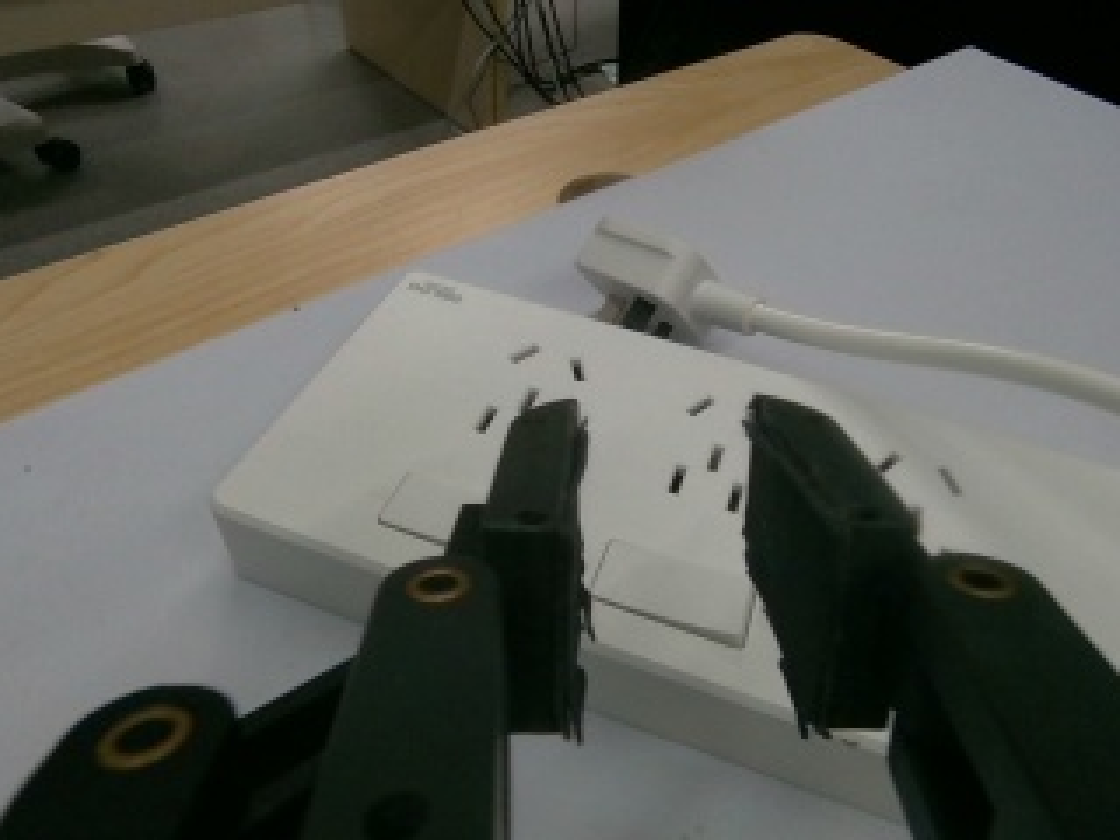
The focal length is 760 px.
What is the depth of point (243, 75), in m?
1.713
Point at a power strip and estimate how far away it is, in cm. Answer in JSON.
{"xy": [355, 481], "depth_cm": 15.5}
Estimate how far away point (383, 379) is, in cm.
17.5
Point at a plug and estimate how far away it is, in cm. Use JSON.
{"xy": [642, 267], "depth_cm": 20.0}
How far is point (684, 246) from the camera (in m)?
0.197
